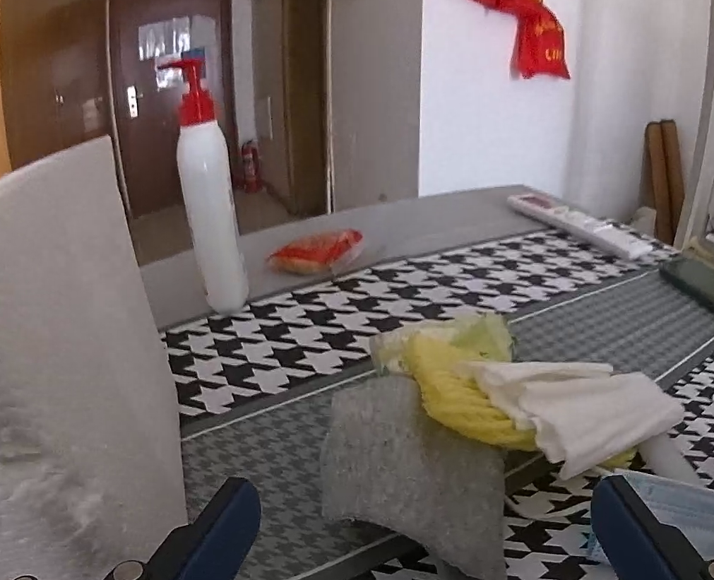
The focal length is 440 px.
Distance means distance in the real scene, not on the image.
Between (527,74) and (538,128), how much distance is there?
261 mm

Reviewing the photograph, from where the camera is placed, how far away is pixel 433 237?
1.484 feet

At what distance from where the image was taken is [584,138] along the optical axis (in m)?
1.65

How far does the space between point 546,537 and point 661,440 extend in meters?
0.09

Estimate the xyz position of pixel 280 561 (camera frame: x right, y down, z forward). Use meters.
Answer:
(-0.037, 0.112, 0.156)

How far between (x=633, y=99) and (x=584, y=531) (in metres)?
2.21

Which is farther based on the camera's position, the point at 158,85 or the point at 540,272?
the point at 158,85

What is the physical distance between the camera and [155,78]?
3.04m

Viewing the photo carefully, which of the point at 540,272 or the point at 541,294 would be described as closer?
the point at 541,294

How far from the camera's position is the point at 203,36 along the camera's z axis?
10.019 ft

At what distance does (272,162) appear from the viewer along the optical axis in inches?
126.90

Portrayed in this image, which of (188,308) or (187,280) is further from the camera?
(187,280)

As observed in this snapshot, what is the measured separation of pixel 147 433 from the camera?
6.26 inches

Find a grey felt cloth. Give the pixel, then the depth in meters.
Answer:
(413,488), 0.127 meters

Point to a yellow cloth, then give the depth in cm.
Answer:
(457,396), 15.6 cm

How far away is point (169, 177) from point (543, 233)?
364.8 cm

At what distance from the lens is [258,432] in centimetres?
22.6

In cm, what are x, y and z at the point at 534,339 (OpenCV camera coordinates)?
(12.3, 3.3, 28.2)

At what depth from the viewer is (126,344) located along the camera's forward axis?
0.17 meters
